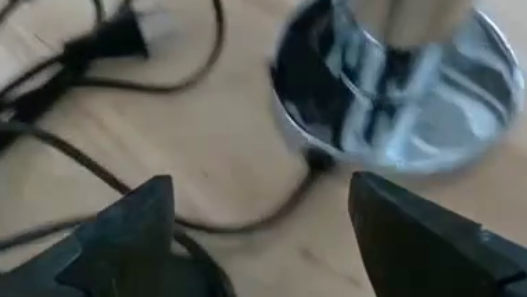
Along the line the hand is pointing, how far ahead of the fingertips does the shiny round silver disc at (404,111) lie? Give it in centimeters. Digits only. 6.5
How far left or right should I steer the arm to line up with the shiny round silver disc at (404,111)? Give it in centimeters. 5.6 right
